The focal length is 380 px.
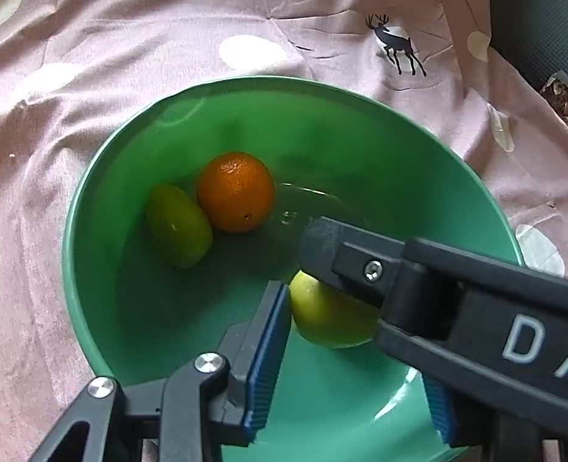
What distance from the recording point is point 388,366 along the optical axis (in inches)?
7.58

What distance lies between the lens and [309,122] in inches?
8.81

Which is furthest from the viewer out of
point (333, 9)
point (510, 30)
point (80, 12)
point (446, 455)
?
point (510, 30)

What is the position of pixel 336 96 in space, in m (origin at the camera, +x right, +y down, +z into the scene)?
(0.029, -0.079, 0.209)

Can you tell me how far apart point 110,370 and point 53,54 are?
12.82 inches

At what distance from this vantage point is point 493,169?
351 mm

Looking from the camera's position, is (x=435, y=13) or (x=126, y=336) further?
(x=435, y=13)

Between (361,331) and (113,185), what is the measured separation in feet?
0.403

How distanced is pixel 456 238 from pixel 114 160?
0.186 m

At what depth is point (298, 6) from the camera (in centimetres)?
40.0

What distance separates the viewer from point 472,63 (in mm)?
454

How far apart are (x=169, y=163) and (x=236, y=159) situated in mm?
38

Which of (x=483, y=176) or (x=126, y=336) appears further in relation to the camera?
(x=483, y=176)

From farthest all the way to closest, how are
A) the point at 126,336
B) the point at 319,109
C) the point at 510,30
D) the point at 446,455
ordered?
the point at 510,30 > the point at 319,109 > the point at 126,336 > the point at 446,455

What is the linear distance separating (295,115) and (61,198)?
0.147 m

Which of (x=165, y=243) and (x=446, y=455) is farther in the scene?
(x=165, y=243)

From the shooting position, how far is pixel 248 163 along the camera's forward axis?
206 mm

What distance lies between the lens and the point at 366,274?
0.293 ft

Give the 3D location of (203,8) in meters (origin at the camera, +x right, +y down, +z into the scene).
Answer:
(-0.103, -0.248, 0.368)

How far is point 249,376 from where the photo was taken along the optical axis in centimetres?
8.1

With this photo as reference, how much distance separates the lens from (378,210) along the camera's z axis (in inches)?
9.46

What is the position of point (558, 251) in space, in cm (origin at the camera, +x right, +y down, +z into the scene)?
(27.3, 2.7, 30.3)
